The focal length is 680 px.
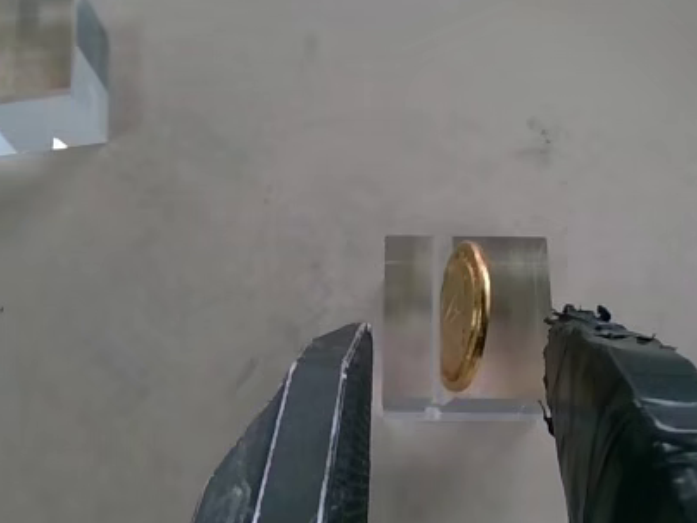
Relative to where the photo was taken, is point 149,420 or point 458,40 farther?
point 458,40

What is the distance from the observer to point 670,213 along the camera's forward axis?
146 millimetres

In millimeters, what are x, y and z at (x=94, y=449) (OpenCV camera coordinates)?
(-48, 35, 128)

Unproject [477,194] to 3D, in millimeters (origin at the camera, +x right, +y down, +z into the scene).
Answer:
(29, -15, 149)

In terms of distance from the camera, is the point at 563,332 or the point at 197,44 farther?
the point at 197,44

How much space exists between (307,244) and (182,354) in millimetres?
35

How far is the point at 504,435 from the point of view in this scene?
0.405 feet

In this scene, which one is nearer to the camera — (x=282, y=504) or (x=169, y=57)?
(x=282, y=504)

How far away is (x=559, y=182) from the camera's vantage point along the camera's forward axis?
0.494 ft

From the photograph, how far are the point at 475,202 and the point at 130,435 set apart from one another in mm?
86

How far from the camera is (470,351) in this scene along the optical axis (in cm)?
11.0

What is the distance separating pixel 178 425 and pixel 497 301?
6.5cm

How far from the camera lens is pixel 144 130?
0.530 feet

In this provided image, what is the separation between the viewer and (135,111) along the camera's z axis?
164 mm

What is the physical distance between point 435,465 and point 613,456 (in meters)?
0.055

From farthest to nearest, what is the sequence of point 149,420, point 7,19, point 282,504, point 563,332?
point 7,19
point 149,420
point 563,332
point 282,504

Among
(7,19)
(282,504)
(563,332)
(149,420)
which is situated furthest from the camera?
(7,19)

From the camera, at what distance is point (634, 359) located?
74 mm

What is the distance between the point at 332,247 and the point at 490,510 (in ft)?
0.204

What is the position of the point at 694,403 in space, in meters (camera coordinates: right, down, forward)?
(0.036, 0.015, 0.067)

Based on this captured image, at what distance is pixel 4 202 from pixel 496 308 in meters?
0.110

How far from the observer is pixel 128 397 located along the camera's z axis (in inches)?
5.22

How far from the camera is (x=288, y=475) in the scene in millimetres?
67
